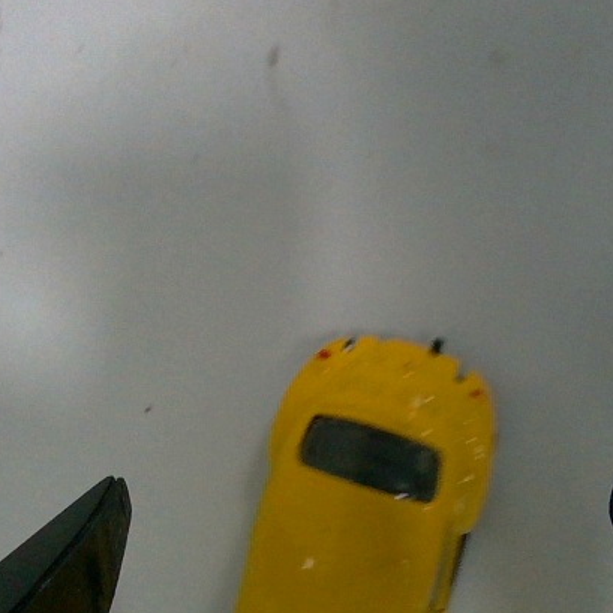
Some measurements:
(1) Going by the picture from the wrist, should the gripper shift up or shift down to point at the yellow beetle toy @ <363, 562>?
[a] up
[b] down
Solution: b
